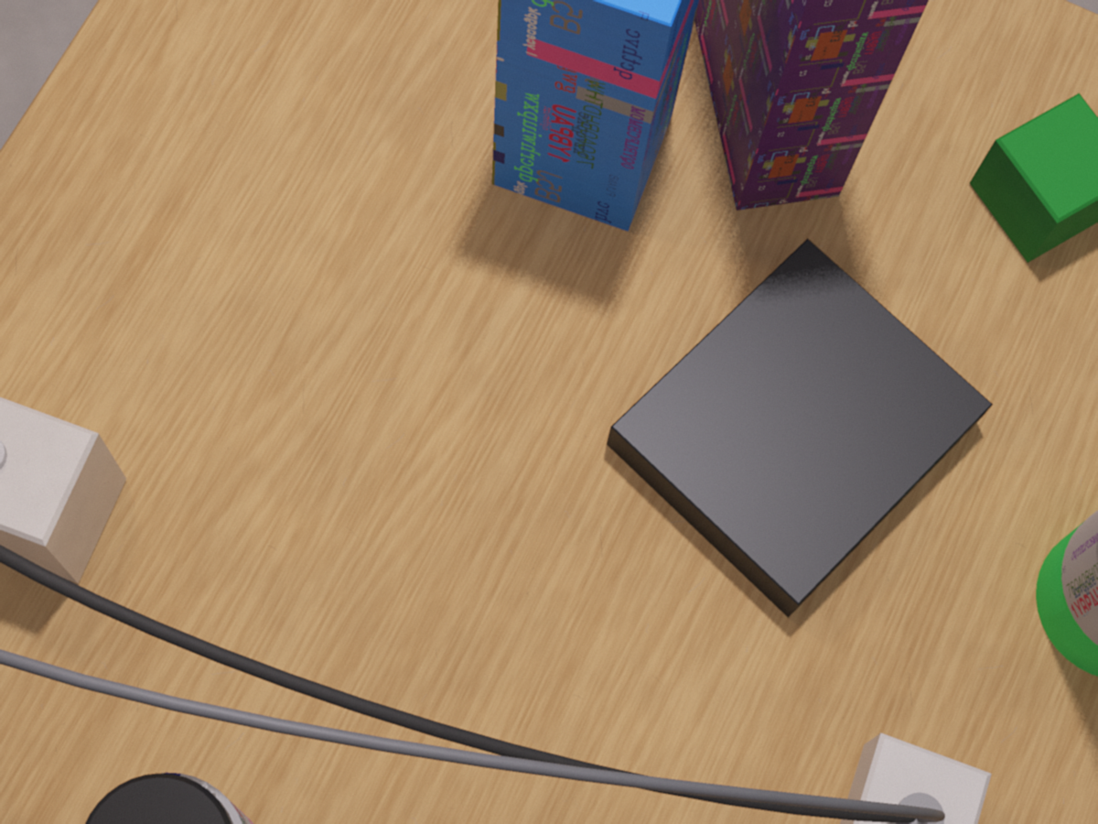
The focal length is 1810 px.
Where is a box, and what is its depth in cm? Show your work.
Location: (797, 426)
Edge pixels: (694, 528), (896, 319)
Size in the image = sqrt((896 - 694)^2 + (528 - 319)^2) = 291 px
True size: about 14.2 cm
Distance = focal length * true size / size in the image = 1810 * 14.2 / 291 = 88.3 cm
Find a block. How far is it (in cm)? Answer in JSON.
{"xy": [1043, 178], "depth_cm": 88.1}
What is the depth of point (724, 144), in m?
0.929
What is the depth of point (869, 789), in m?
0.795
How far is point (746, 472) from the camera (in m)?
0.850
